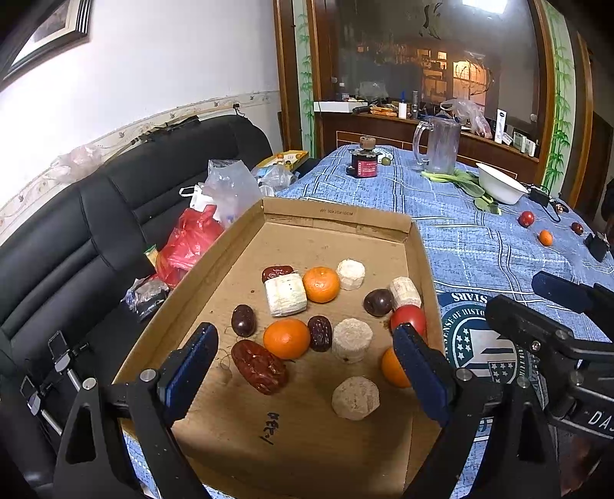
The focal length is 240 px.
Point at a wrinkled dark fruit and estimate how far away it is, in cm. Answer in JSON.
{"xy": [256, 364], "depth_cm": 13.8}
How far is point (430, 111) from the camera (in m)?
0.949
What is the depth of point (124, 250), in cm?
68.9
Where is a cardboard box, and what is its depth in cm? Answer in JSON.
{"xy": [321, 454], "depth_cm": 11.0}
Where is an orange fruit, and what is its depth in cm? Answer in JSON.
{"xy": [286, 338], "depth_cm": 15.2}
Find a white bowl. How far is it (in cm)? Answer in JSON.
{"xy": [502, 191], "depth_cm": 36.7}
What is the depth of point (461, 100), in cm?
73.6
